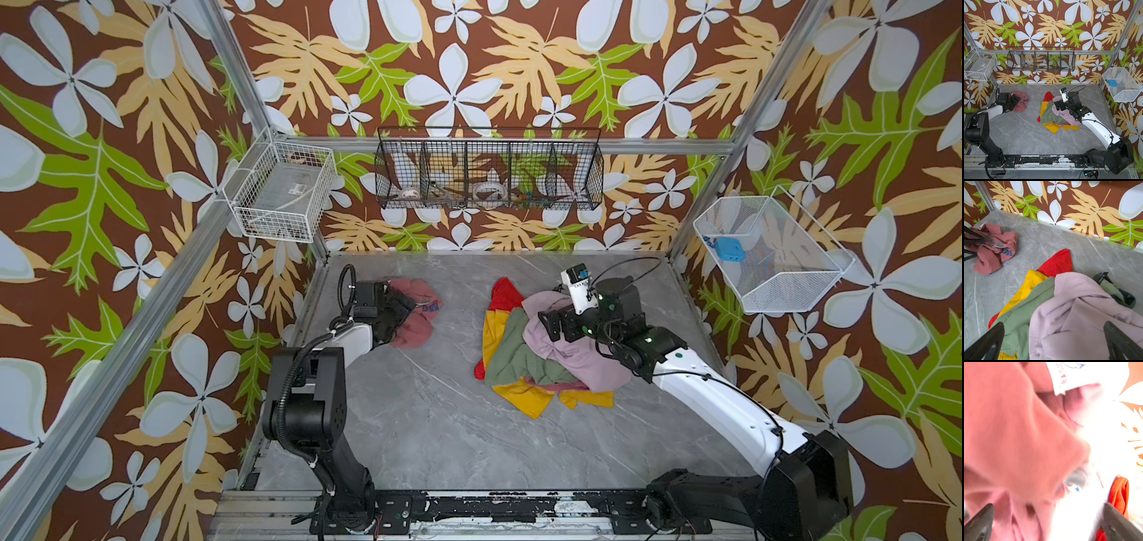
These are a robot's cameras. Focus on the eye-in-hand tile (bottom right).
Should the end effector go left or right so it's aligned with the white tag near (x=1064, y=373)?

The white tag near (x=1064, y=373)? right.

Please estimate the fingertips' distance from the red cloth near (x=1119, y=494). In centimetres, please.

It's 28.0 centimetres.

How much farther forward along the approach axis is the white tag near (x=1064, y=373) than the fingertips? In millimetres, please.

Around 21 millimetres to go.

